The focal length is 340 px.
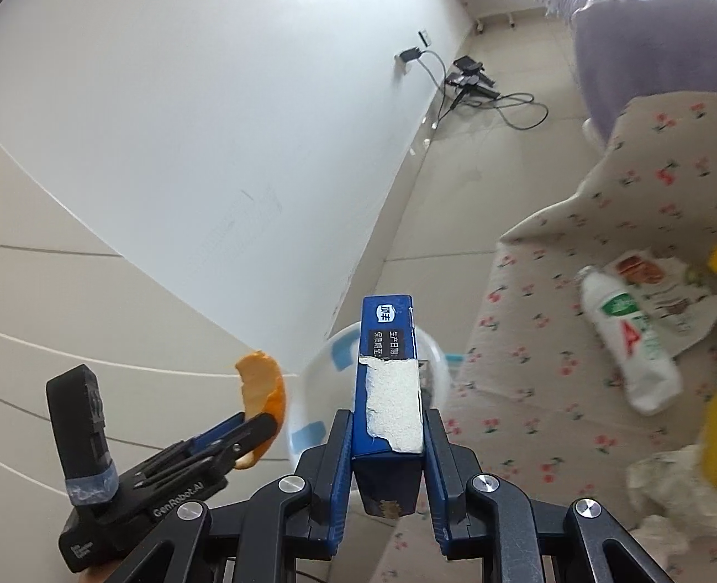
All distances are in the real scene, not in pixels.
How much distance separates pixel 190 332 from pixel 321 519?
0.381 m

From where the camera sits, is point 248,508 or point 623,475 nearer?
point 248,508

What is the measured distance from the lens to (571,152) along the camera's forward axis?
0.774m

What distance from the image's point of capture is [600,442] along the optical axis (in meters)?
0.167

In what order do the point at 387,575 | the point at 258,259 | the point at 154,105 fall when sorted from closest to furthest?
the point at 387,575, the point at 154,105, the point at 258,259

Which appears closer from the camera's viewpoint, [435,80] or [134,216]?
[134,216]

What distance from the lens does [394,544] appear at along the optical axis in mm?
201

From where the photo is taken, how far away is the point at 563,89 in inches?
38.82

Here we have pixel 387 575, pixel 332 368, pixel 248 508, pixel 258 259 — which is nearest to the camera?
pixel 248 508

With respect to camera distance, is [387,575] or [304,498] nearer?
[304,498]

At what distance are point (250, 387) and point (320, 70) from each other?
80.2cm

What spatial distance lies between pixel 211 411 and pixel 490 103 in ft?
4.559

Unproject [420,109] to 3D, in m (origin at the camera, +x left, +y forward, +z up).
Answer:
(-0.216, 1.143, 0.697)

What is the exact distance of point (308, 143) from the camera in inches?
28.04

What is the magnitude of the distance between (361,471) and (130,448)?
1.137 ft

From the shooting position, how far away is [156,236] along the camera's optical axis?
17.90 inches

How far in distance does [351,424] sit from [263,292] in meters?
0.538

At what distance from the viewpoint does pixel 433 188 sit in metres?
0.987

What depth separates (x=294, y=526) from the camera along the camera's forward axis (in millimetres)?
63

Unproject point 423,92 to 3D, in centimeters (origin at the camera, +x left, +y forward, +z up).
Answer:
(-23.5, 117.1, 80.2)

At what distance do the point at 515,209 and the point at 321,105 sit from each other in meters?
0.541

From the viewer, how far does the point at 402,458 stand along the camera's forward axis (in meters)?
0.094

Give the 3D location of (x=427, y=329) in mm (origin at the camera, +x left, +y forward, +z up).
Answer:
(-145, 707, -80)
